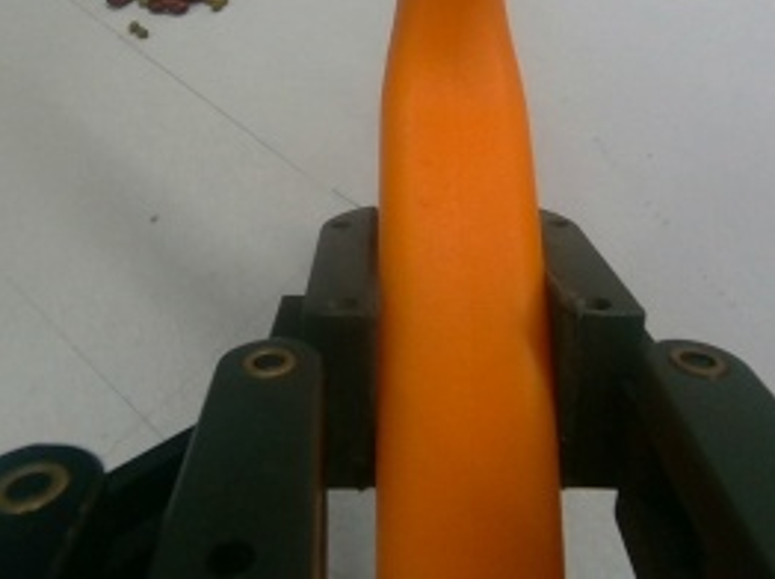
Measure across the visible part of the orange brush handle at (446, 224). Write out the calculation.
Actual size ~ 2.2 cm
Opposite edges: (383, 227), (537, 222)
Size in the image = sqrt((537 - 383)**2 + (227 - 222)**2) = 154 px
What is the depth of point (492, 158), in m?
0.09
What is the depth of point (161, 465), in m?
0.07
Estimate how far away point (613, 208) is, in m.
0.23
